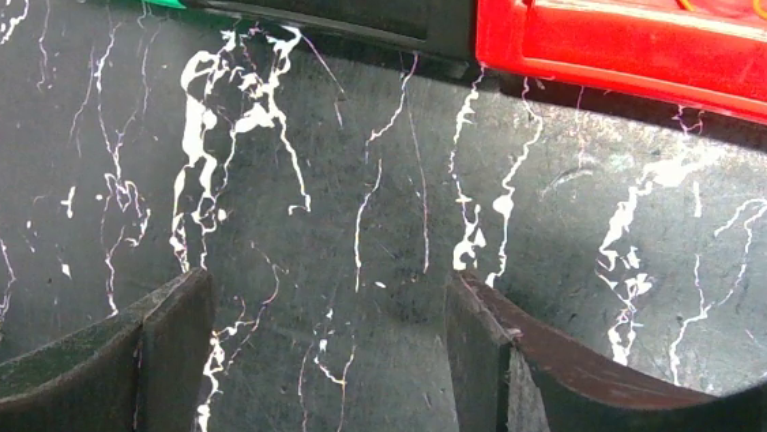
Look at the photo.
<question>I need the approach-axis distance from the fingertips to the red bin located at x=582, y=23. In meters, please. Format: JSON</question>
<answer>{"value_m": 0.064}</answer>
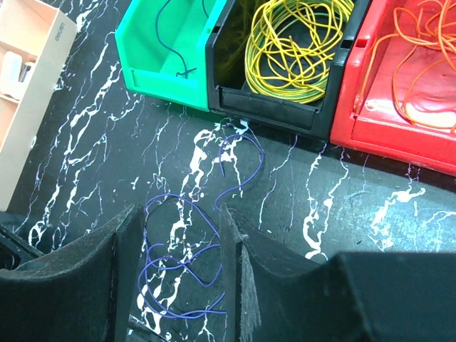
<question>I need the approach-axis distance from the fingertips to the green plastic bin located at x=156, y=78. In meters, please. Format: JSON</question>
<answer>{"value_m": 0.218}</answer>
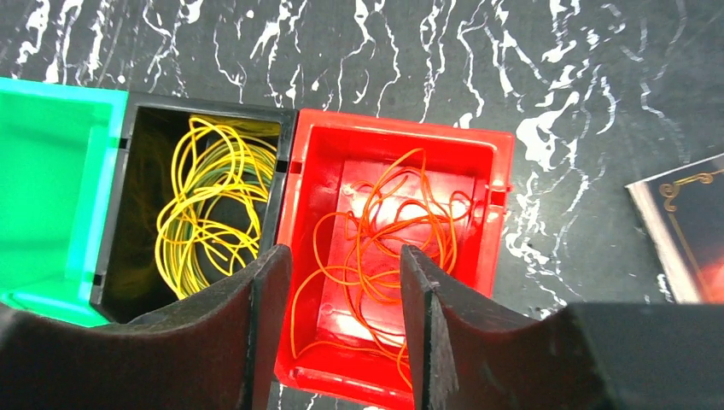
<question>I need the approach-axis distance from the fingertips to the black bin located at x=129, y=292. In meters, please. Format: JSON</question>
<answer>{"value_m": 0.039}</answer>
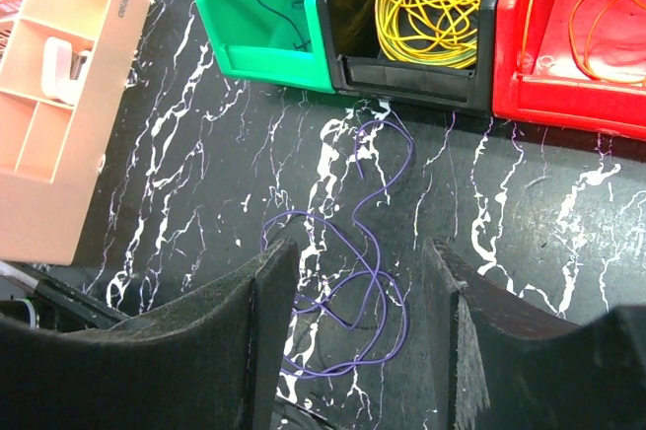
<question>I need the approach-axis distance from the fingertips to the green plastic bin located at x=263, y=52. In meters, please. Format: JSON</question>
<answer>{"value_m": 0.223}</answer>
